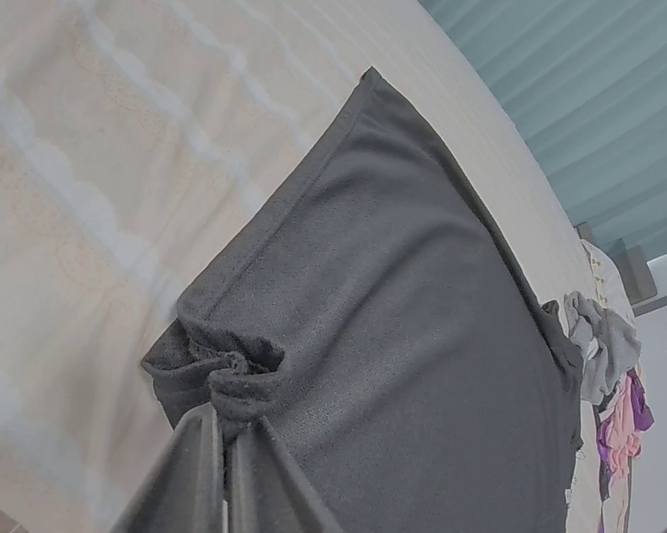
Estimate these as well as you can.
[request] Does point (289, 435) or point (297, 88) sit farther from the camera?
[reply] point (297, 88)
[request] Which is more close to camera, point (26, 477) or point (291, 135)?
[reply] point (26, 477)
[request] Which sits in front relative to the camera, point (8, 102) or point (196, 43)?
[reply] point (8, 102)
